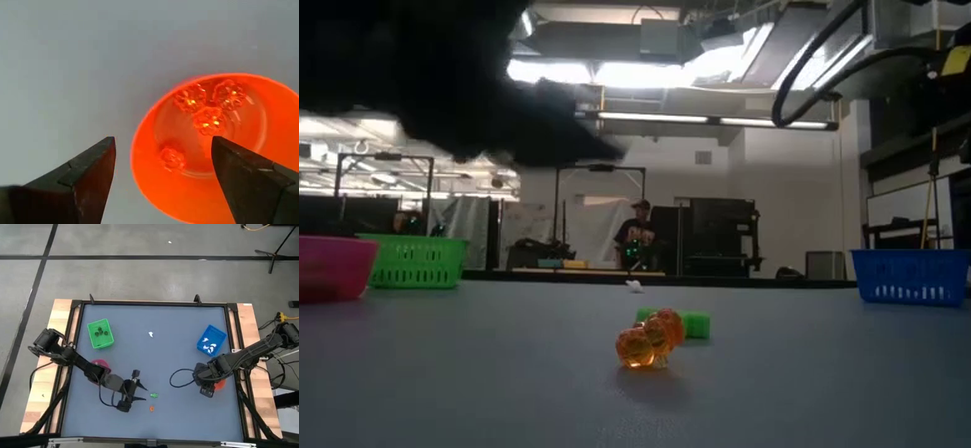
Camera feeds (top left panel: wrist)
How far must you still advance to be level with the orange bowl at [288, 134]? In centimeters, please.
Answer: 3.0 cm
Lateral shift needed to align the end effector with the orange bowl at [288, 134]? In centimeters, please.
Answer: Right 8.8 cm
